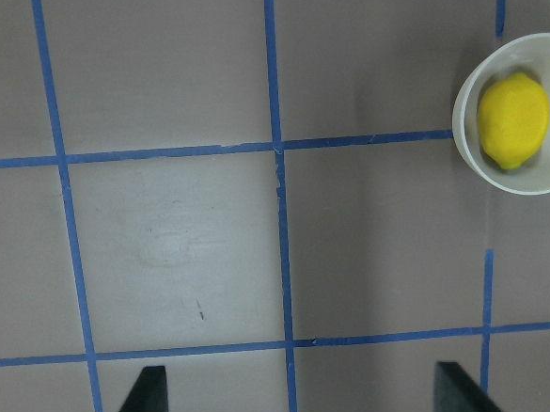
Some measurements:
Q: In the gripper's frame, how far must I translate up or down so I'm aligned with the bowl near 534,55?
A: The up/down offset of the bowl near 534,55 from the tool axis, in the end effector's frame, is 186 mm up.
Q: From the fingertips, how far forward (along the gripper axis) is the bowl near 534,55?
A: In the gripper's forward direction, the gap from the tips to the bowl near 534,55 measures 299 mm.
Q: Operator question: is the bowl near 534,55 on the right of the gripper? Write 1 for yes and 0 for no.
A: 1
